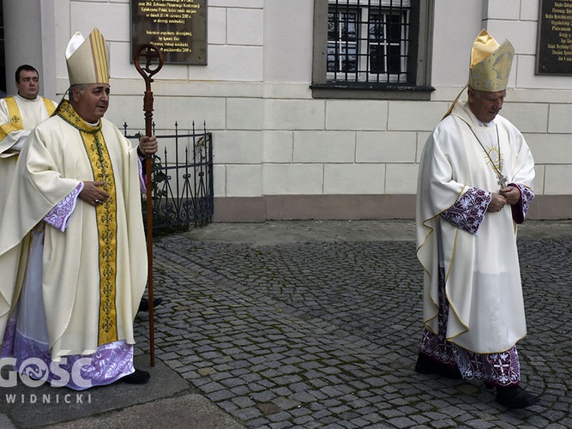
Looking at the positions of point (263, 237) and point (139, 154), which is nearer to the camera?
point (139, 154)

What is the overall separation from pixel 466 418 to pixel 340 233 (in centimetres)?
524

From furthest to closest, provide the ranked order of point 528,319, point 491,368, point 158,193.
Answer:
point 158,193 → point 528,319 → point 491,368

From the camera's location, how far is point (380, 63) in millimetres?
10126

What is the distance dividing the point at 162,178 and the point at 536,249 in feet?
14.7

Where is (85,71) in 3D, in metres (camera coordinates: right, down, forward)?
(-1.13, -0.80, 4.06)

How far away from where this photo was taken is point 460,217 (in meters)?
4.07

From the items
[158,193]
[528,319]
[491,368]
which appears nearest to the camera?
[491,368]

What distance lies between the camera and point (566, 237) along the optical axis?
9.27 m

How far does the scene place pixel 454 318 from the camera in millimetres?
4104

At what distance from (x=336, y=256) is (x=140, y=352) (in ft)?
11.2

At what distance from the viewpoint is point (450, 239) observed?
4147 millimetres

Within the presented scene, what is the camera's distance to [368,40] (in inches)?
395

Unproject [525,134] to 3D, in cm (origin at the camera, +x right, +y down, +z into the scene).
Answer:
(337, -113, 1019)

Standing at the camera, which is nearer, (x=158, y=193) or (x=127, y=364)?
(x=127, y=364)

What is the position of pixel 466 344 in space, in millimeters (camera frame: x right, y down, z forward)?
(1021, 736, 4097)

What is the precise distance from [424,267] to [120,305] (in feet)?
5.98

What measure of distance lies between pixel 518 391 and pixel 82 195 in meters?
2.65

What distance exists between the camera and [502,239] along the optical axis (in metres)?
4.13

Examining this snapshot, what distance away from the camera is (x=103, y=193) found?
409 centimetres

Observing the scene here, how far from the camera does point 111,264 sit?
4.25 meters

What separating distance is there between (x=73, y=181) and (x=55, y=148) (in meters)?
0.23
